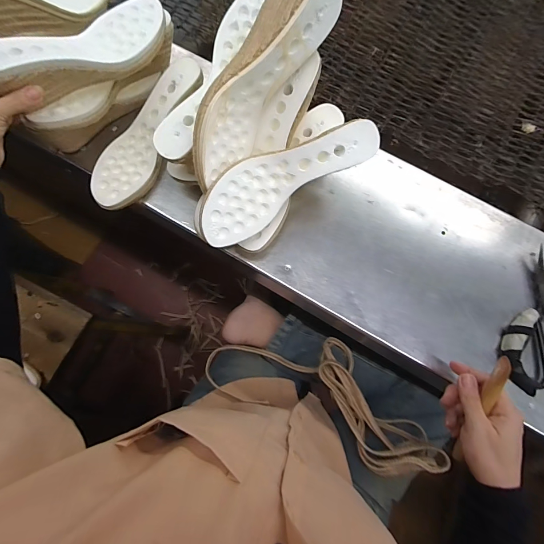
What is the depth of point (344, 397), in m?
0.49
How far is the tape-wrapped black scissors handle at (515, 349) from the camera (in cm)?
41.5
